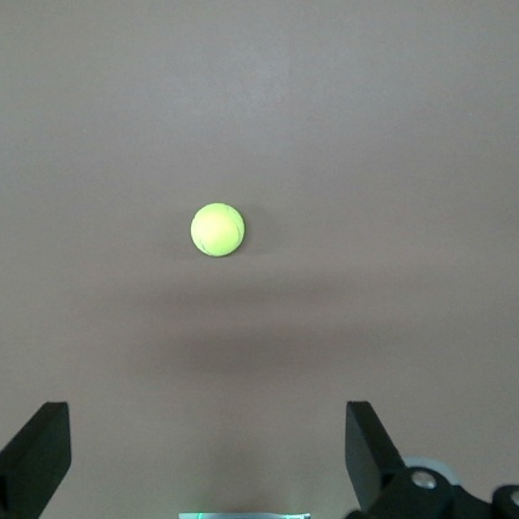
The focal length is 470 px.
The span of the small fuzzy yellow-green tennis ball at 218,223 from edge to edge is 6.4 centimeters.
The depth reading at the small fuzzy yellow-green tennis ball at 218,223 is 57.1 centimeters.
